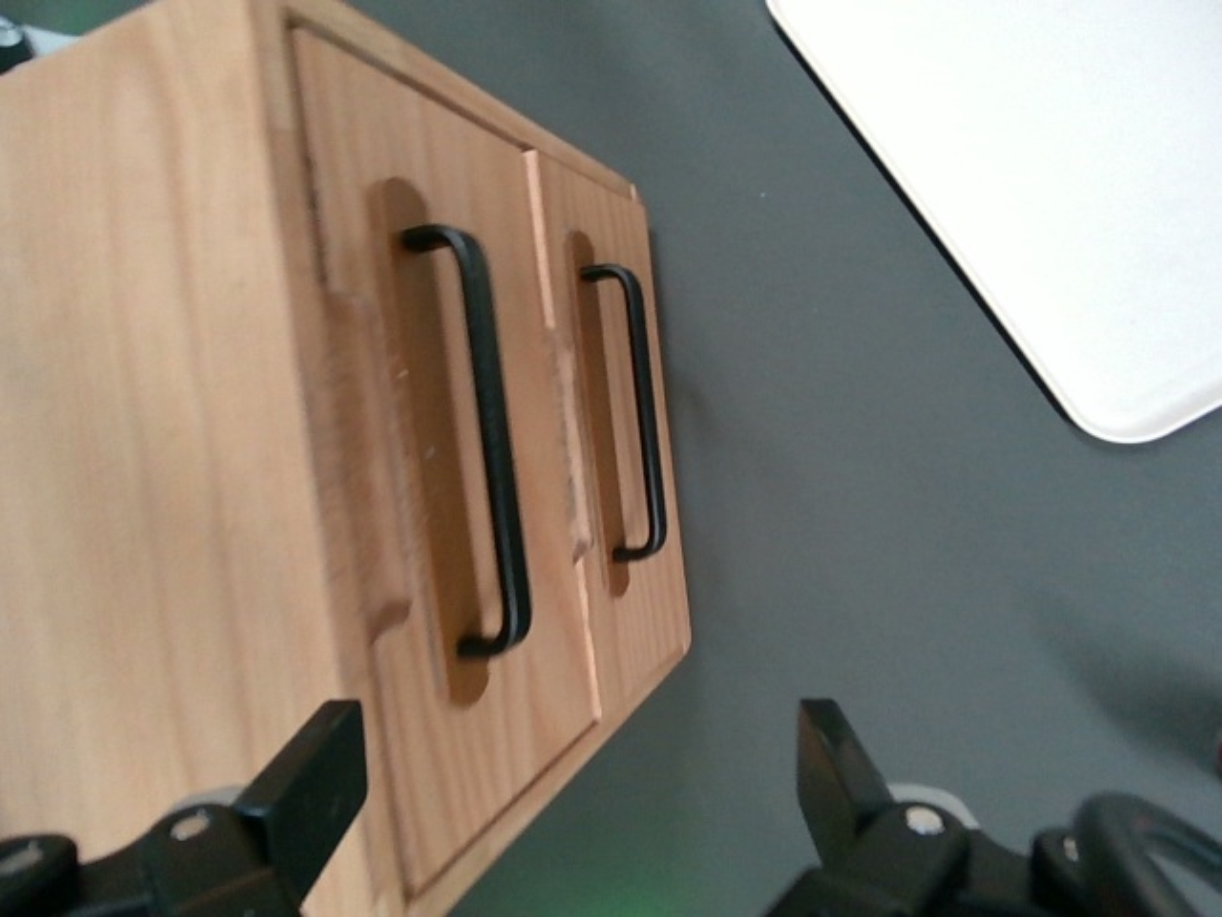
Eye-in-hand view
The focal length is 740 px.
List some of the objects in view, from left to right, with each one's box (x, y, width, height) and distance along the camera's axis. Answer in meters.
1. wooden cabinet: [0, 0, 689, 915]; 0.247 m
2. white tray: [769, 0, 453, 443]; 0.420 m

